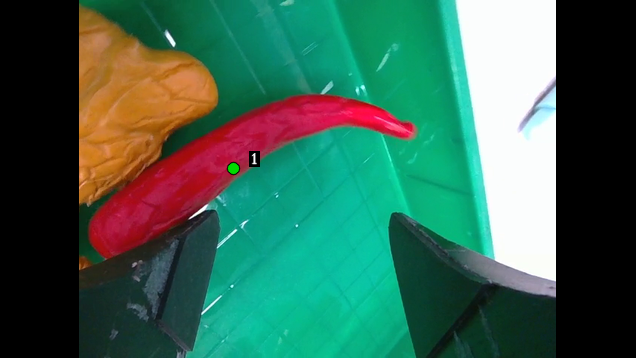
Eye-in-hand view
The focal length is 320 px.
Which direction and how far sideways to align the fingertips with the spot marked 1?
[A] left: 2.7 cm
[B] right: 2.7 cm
[A]

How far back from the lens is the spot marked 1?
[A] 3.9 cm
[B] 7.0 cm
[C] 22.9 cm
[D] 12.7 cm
[D]

